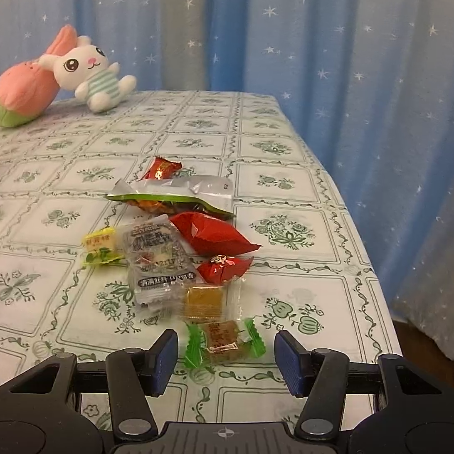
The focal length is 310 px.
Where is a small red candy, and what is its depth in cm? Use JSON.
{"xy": [162, 169], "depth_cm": 30.2}
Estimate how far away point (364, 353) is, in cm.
16.9
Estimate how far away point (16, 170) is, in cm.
34.1
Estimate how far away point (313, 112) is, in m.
0.72
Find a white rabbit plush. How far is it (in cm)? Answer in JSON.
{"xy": [84, 69], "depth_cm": 45.9}
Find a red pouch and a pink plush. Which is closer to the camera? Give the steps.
Red pouch: at (210, 236), depth ≈ 20.8 cm
Pink plush: at (26, 88), depth ≈ 42.0 cm
Compare the depths: 20.8 < 42.0
Closer to the camera: red pouch
